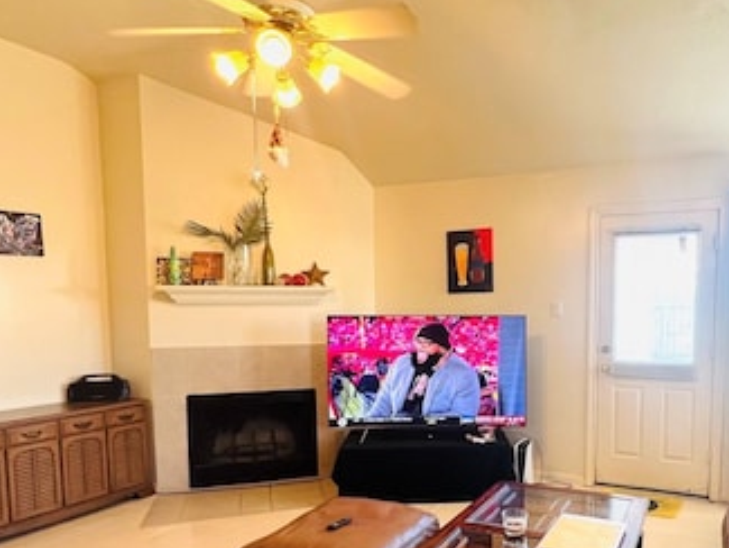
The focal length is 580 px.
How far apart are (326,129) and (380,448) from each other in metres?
2.36

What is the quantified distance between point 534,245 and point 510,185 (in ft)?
1.63

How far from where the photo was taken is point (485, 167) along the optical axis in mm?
4374

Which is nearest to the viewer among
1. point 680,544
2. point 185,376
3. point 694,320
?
point 680,544

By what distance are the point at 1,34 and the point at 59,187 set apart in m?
0.84

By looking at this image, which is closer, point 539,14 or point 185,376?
point 539,14

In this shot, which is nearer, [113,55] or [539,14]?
[539,14]

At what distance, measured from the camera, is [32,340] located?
414 cm

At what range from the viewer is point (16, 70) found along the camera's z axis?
13.7ft

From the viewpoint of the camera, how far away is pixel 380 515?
7.76 feet

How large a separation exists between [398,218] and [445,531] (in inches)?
124

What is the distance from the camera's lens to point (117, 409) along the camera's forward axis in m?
4.08

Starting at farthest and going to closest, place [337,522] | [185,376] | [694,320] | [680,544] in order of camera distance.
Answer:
[185,376], [694,320], [680,544], [337,522]

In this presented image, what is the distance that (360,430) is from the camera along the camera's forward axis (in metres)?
4.27

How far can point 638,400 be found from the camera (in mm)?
3729

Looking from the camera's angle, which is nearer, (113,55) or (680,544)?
(680,544)

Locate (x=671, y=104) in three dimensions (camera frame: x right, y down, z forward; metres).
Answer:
(1.81, -0.99, 3.28)

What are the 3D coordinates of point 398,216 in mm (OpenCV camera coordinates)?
(330, -438, 4948)

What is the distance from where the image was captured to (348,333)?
13.7ft

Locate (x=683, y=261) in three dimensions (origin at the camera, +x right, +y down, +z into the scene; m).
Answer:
(2.14, -0.09, 3.61)

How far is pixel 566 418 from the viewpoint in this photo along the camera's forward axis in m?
4.01

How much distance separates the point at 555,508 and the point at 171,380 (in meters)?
2.85

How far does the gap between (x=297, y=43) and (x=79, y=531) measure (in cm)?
297
